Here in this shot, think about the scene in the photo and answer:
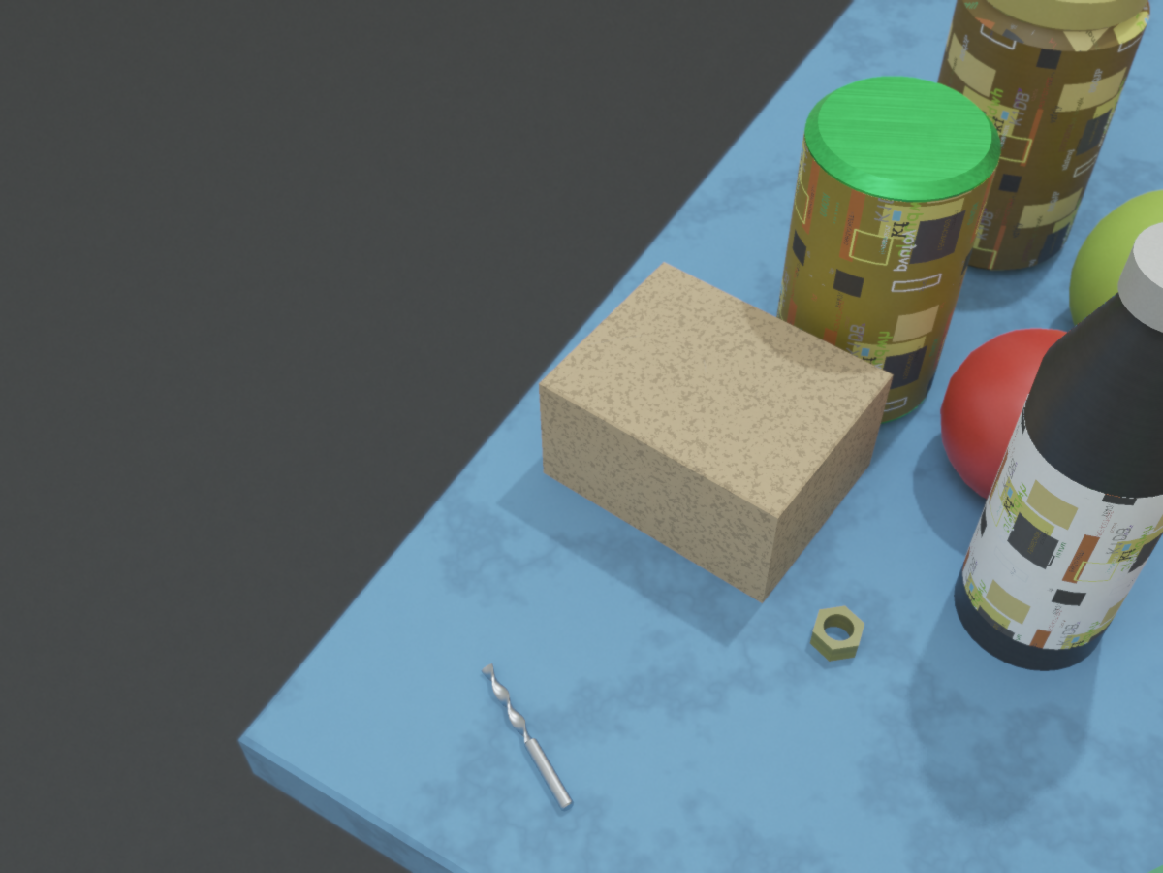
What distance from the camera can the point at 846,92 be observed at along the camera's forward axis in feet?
1.479

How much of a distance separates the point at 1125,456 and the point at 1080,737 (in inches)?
4.72

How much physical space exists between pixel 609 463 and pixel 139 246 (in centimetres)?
141.3

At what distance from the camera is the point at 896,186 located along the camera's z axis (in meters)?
0.421

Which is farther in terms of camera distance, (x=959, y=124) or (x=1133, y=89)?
(x=1133, y=89)

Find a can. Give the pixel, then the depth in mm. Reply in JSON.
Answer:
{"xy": [887, 224], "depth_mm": 430}

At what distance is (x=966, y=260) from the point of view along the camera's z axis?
0.460 m

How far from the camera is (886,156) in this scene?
0.428 m

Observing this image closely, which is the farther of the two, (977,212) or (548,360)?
(548,360)

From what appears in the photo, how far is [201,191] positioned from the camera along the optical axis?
178.9 cm

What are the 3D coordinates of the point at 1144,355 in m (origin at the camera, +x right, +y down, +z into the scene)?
(0.148, -0.021, 0.342)

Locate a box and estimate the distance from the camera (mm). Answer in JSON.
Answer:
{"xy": [711, 427], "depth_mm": 445}

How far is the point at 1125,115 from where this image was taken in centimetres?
63.8

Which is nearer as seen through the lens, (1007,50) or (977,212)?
(977,212)

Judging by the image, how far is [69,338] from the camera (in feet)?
5.292

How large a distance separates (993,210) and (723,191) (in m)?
0.126

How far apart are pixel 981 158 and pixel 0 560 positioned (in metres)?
1.257

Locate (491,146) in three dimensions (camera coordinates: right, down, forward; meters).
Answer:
(-0.128, -0.412, 1.845)

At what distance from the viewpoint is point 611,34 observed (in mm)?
2019
